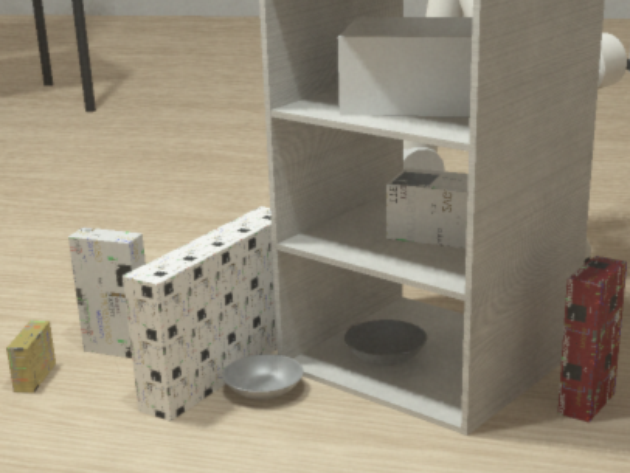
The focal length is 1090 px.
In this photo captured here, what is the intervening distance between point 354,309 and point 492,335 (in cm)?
31.9

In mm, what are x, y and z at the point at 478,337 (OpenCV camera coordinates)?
(188, 116, 1251)

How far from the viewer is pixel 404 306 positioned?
161.7 cm

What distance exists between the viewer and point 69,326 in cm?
160.8

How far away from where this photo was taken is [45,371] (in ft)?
4.769

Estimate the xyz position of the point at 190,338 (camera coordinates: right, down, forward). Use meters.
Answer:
(-0.155, 0.127, 1.339)

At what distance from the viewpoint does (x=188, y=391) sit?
53.28 inches

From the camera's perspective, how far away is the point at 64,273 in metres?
1.806

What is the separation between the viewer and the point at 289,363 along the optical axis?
4.678 ft

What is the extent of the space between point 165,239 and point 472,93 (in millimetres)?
922

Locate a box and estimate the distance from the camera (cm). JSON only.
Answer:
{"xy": [405, 67], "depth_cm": 126.0}

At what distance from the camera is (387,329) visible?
1.501m

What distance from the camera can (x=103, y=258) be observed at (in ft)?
4.782
